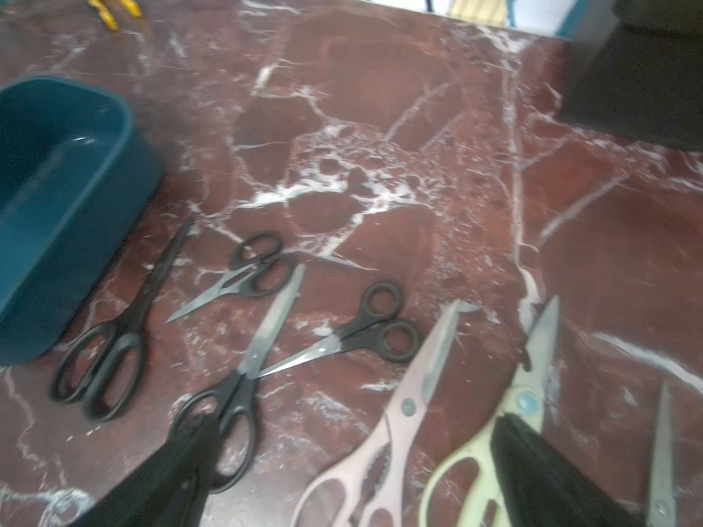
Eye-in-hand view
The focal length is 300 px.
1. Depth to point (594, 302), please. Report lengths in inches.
9.7
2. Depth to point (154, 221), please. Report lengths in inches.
11.9
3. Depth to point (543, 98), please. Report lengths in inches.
12.7
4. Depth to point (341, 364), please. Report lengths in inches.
9.6
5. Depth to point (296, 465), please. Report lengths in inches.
8.7
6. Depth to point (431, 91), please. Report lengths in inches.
13.3
